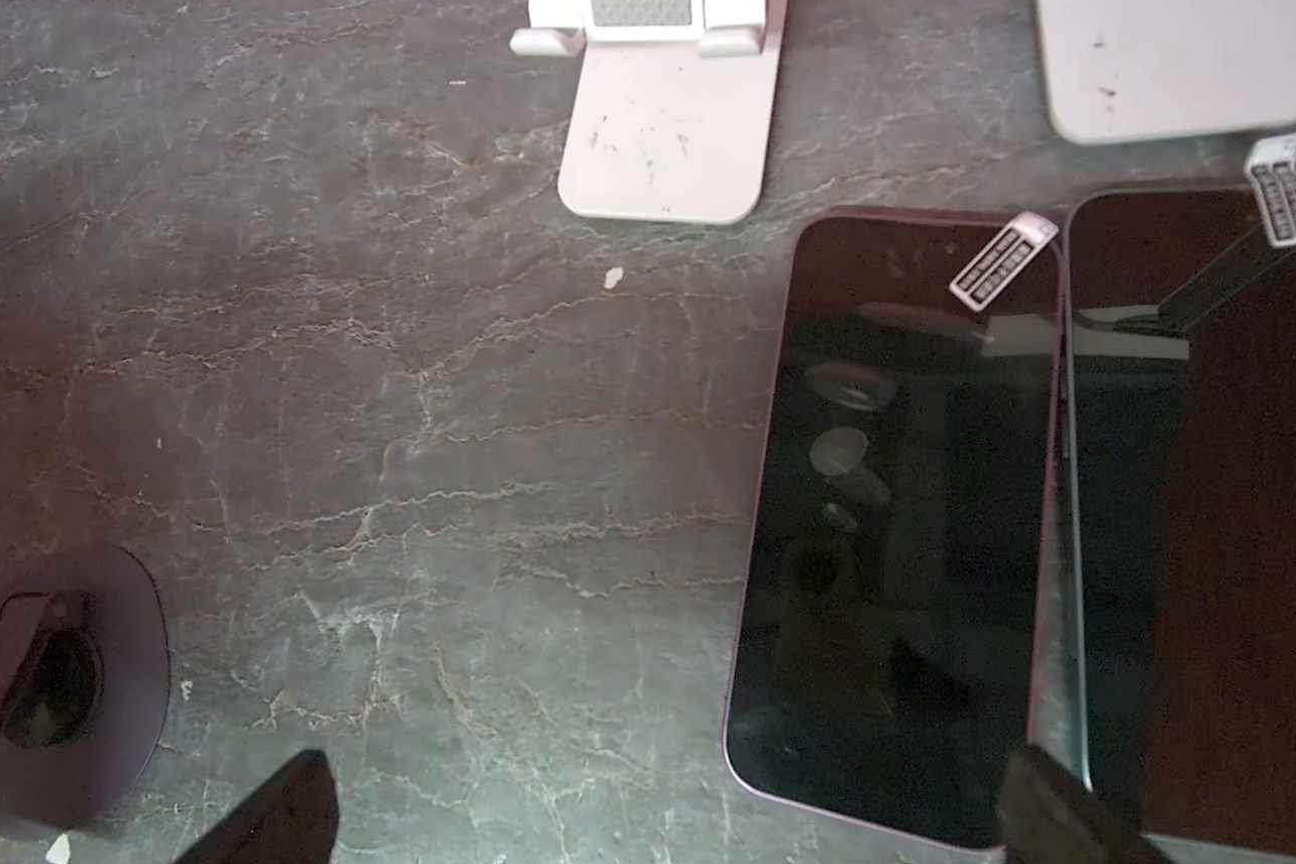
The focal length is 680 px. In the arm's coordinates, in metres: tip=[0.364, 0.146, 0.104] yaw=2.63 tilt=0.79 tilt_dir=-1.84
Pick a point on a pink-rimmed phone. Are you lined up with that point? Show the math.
Pink-rimmed phone: pixel (896, 529)
Spot straight below the gripper: (739, 724)
Error right in the image ≈ 0.042 m
Error up in the image ≈ 0.044 m
Image right, in the arm's axes = (cos(yaw), sin(yaw)) = (cos(2.63), sin(2.63)) = (-0.872, 0.490)
Image up, in the arm's axes = (-sin(yaw), cos(yaw)) = (-0.490, -0.872)
Move = error right × image right + error up × image up = 0.042 × (-0.872, 0.490) + 0.044 × (-0.490, -0.872) = (-0.058, -0.018) m
Target = tip + move = (0.364, 0.146) + (-0.058, -0.018) = (0.306, 0.128) m
Distance to move = √((-0.058)² + (-0.018)²) = 0.061 m
Lined up (within 0.02 m)? 0.061 ≥ 0.02, so no
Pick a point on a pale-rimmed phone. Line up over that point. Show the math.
Pale-rimmed phone: pixel (1264, 529)
Spot straight below the gripper: (739, 724)
Error right in the image ≈ 0.123 m
Error up in the image ≈ 0.043 m
Image right, in the arm's axes = (cos(yaw), sin(yaw)) = (cos(2.63), sin(2.63)) = (-0.872, 0.490)
Image up, in the arm's axes = (-sin(yaw), cos(yaw)) = (-0.490, -0.872)
Move = error right × image right + error up × image up = 0.123 × (-0.872, 0.490) + 0.043 × (-0.490, -0.872) = (-0.128, 0.023) m
Target = tip + move = (0.364, 0.146) + (-0.128, 0.023) = (0.236, 0.169) m
Distance to move = √((-0.128)² + 0.023²) = 0.130 m
Lined up already (within 0.02 m)? 0.130 ≥ 0.02, so no
